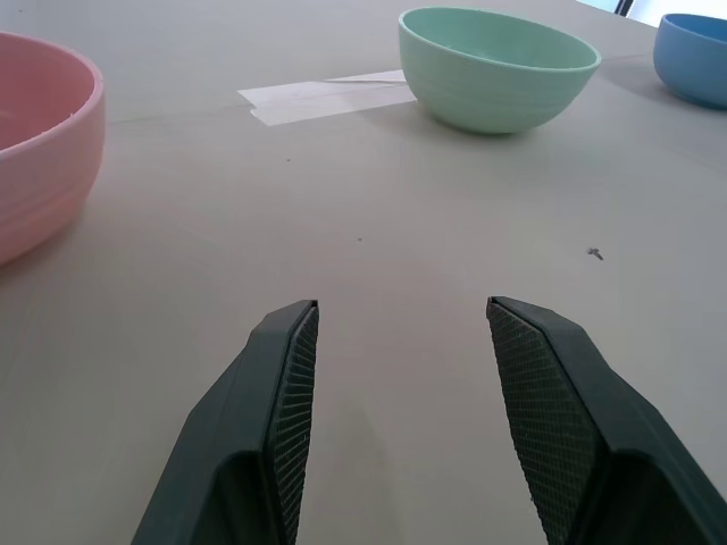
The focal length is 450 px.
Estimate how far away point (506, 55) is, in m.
0.335
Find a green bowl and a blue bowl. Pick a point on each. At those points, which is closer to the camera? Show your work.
Green bowl: pixel (491, 73), depth ≈ 25.2 cm
Blue bowl: pixel (690, 50), depth ≈ 36.5 cm
Depths: 25.2 < 36.5
Closer: green bowl
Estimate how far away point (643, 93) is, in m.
0.421
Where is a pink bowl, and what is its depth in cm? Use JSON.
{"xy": [61, 178], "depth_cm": 15.5}
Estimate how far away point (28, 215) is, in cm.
15.1
